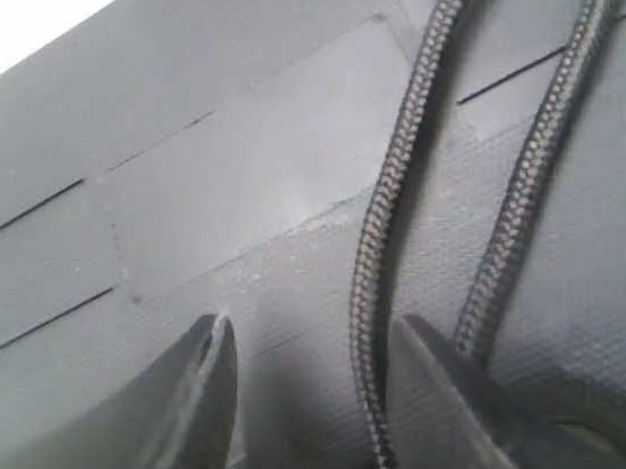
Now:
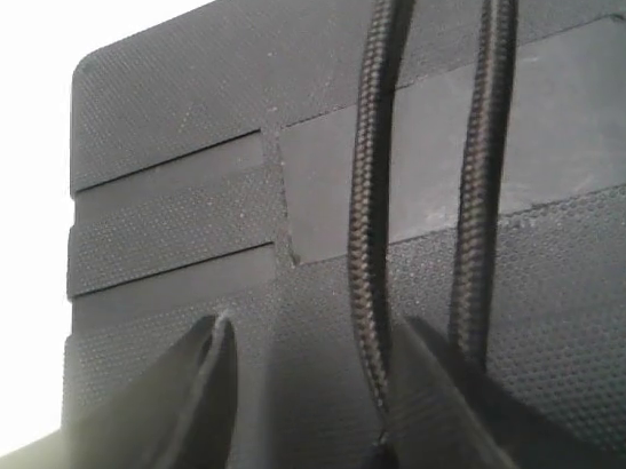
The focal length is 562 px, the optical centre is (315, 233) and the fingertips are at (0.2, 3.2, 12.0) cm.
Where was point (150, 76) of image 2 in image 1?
out of view
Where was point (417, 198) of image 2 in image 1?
[236, 218]
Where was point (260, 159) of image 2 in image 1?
[87, 209]
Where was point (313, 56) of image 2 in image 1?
[124, 96]
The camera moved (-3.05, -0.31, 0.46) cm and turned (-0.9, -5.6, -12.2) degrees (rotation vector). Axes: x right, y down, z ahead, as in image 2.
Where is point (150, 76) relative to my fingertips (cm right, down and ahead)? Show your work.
Same point in image 1: out of view, so can't triangulate
Estimated depth ~ 18.0 cm
Right of the camera = (x - centre x) * depth / focal length = (150 - 315) * 18.0 / 562 = -5.3 cm
Down from the camera = (y - centre y) * depth / focal length = (76 - 233) * 18.0 / 562 = -5.0 cm
From the fingertips = (right, down, depth) - fingertips = (-5.3, -5.0, 18.0) - (0.2, 3.2, 12.0) = (-5.5, -8.2, 6.0) cm
Would the fingertips close on that exact spot? no
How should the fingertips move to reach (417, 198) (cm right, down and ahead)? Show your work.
Same point in image 1: (236, 218)
Lens distortion: small
Corrected for the turn = (236, 218) rotated by (0.9, 5.6, 12.2) degrees = (297, 199)
Parallax in x = 297 - 417 = -120 px
Pixels from centre = 297 - 315 = -18 px
Depth = (focal length * move right - pixels from centre * move ahead) / parallax = (562 * (-3.05) - (-18) * 0.46) / (-120) = (-1714.1 - (-8.28)) / (-120) = -1705.82 / (-120) = 14.2 cm
Right of the camera = (x - centre x) * depth / focal length = (417 - 315) * 14.2 / 562 = 2.6 cm
Down from the camera = (y - centre y) * depth / focal length = (198 - 233) * 14.2 / 562 = -0.9 cm
From the fingertips = (right, down, depth) - fingertips = (2.6, -0.9, 14.2) - (0.2, 3.2, 12.0) = (2.4, -4.1, 2.2) cm
Would the fingertips close on that exact spot? no
